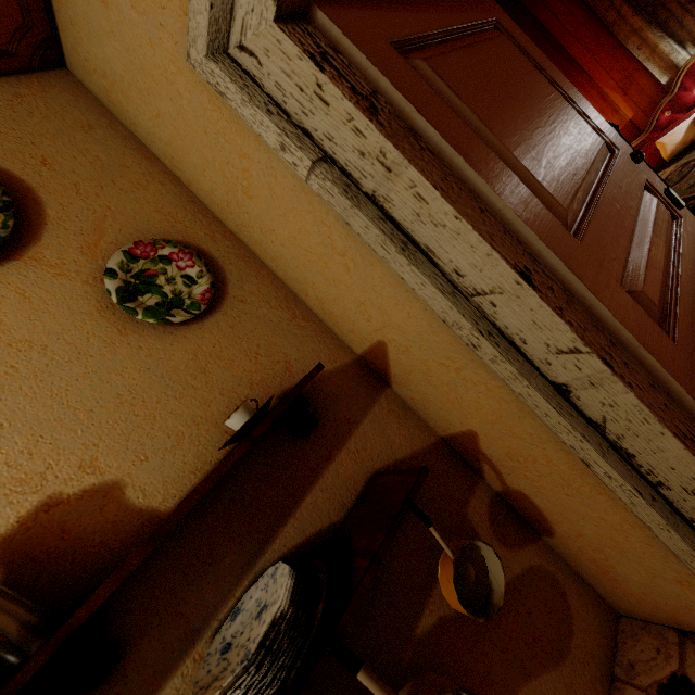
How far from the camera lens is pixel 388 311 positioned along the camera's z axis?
107 cm

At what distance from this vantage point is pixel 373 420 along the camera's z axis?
48.4 inches

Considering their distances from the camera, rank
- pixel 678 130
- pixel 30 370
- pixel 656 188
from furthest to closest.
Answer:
pixel 678 130 → pixel 656 188 → pixel 30 370

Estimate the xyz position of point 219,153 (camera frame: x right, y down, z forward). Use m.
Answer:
(-0.39, -0.60, 1.07)

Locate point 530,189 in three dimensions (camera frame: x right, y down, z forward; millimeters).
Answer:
(481, -415, 913)

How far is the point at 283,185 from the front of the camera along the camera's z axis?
1.00 meters

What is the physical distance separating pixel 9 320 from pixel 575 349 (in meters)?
1.39

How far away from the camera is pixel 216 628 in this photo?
83 cm

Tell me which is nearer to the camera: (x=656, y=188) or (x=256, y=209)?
(x=256, y=209)

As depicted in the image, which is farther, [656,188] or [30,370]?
[656,188]

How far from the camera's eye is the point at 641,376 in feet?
2.71

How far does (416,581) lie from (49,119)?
1.90 m

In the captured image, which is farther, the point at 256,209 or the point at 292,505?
the point at 256,209

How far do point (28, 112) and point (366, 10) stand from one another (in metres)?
1.11

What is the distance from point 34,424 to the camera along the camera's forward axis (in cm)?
83

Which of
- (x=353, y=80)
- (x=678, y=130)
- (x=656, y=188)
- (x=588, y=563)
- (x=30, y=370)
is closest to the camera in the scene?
(x=353, y=80)

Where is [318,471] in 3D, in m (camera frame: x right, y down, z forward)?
(-0.09, 0.39, 1.08)

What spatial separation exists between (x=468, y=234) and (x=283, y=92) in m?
0.55

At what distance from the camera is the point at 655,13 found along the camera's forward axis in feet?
9.87

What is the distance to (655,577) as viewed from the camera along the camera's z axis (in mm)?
1116

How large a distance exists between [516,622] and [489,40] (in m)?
1.97

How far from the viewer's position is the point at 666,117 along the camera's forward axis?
10.7ft

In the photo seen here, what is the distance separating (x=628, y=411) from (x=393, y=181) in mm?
763
